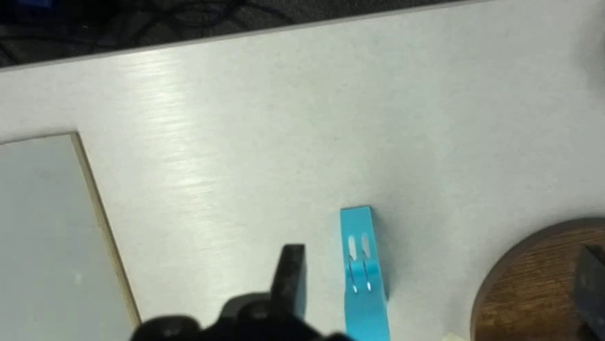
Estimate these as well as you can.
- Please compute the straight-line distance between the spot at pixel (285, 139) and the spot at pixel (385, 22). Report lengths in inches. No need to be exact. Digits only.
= 4
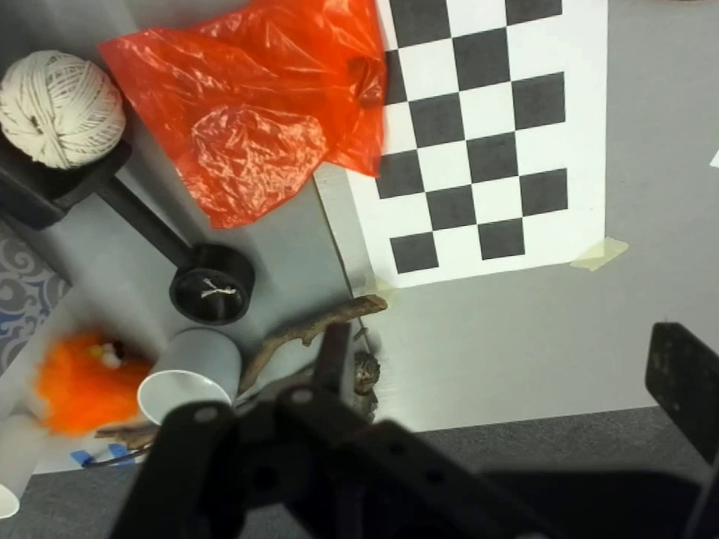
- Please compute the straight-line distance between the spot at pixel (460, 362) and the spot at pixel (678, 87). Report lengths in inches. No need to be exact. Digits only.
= 13
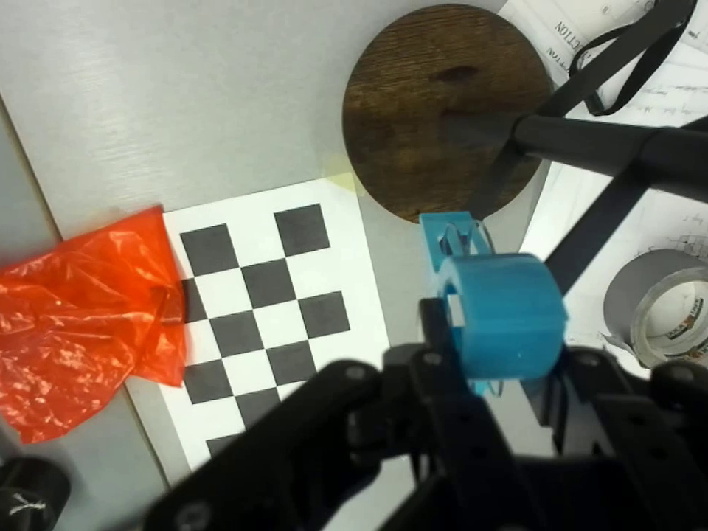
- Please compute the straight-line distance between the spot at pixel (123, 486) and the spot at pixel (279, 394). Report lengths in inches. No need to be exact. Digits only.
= 7
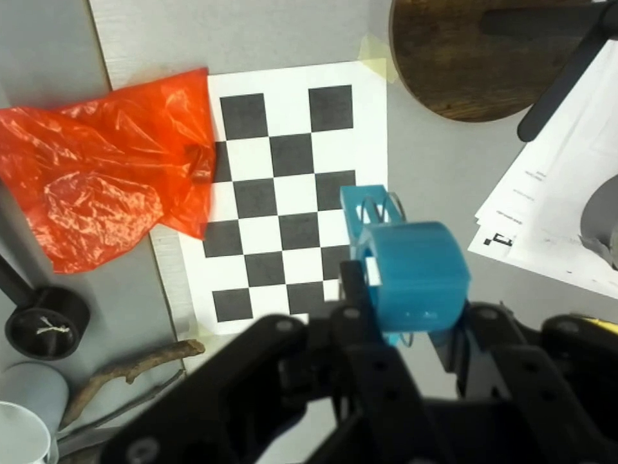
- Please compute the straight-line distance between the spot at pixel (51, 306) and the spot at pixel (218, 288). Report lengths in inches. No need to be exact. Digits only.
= 6
